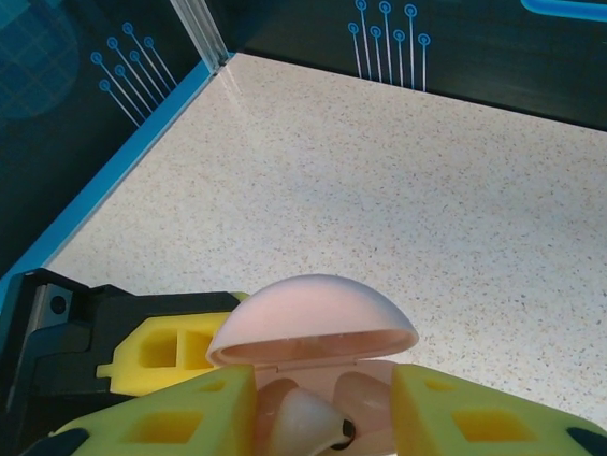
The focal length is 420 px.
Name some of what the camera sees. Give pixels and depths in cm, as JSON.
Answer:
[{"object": "open pink charging case", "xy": [313, 326], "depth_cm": 8.7}]

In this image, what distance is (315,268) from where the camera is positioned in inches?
20.53

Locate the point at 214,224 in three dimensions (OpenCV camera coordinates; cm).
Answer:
(-12.6, -0.5, 59.9)

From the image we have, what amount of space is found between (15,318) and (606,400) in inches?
18.08

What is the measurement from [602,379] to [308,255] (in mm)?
331

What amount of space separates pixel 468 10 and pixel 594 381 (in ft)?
1.403

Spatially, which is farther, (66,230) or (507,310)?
(66,230)

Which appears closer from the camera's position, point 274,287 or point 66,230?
point 274,287

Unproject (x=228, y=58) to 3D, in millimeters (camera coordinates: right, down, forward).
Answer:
(-148, -333, 829)

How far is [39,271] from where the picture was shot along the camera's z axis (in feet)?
0.443

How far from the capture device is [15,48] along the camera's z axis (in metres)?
0.577

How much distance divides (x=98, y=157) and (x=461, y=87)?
1.967ft

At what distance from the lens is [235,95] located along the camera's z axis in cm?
73.6

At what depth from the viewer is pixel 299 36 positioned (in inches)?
27.08

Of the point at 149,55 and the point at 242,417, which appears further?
the point at 149,55

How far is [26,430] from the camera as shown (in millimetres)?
108

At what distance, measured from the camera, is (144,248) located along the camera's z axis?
609mm

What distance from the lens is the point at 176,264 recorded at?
58.0 centimetres
